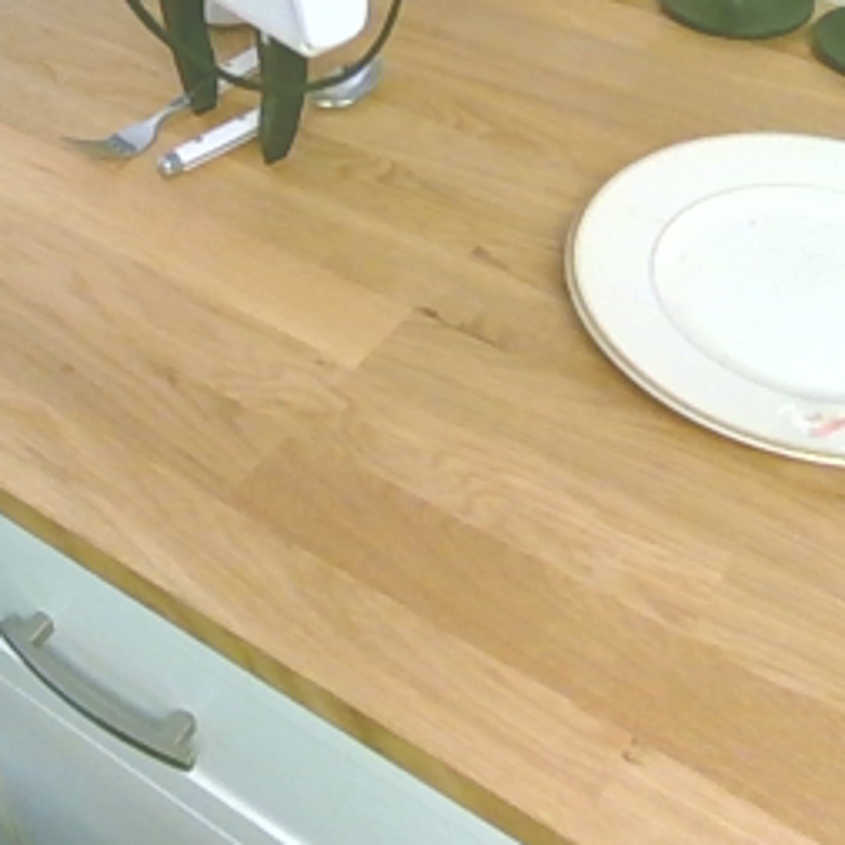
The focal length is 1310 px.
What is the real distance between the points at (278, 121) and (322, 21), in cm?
9.4
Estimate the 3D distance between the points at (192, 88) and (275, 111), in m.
0.09
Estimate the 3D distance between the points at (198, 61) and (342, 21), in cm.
16.2
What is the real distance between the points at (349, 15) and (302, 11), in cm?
2.7
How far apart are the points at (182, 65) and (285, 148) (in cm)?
9.5
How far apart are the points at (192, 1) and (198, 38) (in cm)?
2.5
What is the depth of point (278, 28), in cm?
67.1
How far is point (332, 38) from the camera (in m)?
0.66
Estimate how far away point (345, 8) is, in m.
0.65
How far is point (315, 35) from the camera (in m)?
0.65
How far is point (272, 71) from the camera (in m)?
0.71
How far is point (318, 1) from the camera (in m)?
0.64
